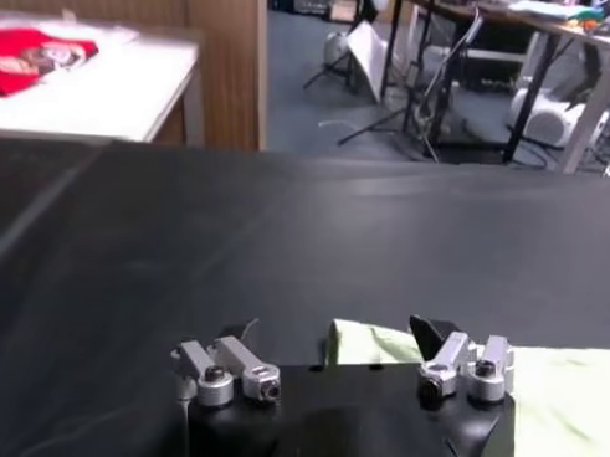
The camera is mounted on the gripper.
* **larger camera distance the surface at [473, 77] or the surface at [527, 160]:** the surface at [473, 77]
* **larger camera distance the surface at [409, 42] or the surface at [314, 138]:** the surface at [409, 42]
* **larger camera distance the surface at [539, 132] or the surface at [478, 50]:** the surface at [478, 50]
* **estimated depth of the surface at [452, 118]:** 2.83m
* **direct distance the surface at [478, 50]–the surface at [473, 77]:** 0.23m
